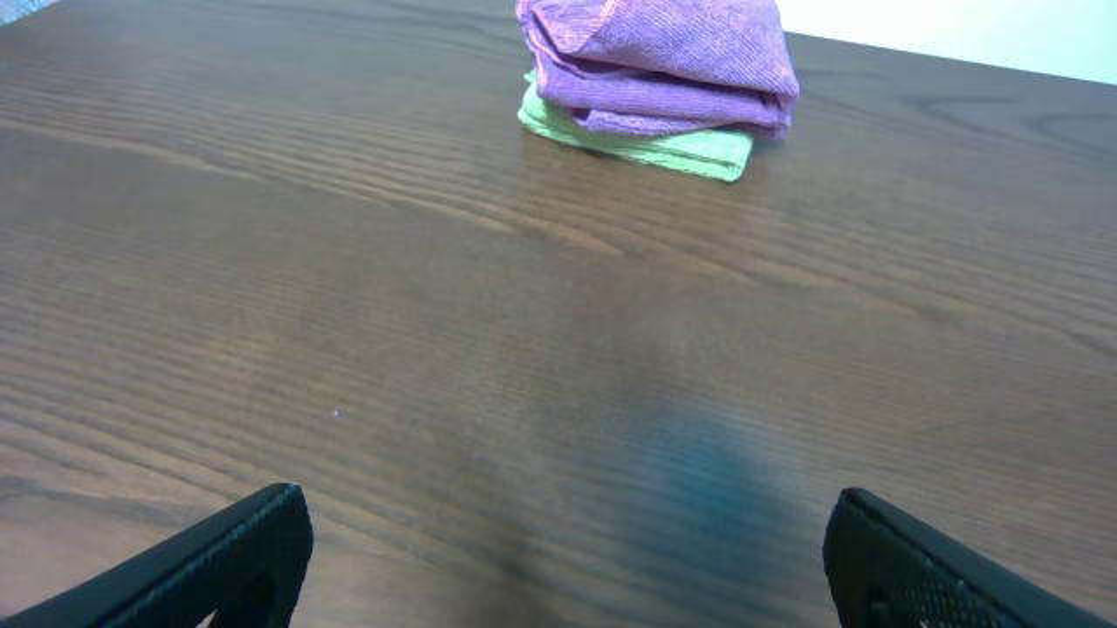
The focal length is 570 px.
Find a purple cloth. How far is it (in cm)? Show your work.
Location: (657, 67)
Edge pixels: (536, 68), (791, 68)
Apparent span = 791 - 536 = 255 px
Actual span ≈ 14.3 cm
Distance from the camera = focal length * actual span / apparent span = 570 * 14.3 / 255 = 32.0 cm
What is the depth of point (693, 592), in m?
0.202
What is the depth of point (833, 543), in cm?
9.4
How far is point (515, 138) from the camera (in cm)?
38.1
